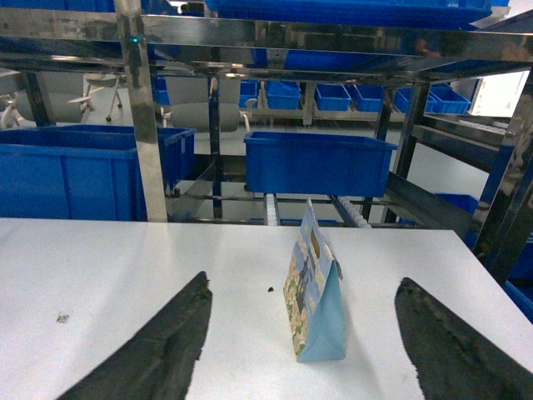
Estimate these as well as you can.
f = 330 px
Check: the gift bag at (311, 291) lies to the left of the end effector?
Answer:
No
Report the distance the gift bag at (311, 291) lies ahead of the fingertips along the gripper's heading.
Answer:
7.9 inches along the approach axis.
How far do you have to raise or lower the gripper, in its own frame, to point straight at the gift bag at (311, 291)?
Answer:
You'd move 7.9 inches down.
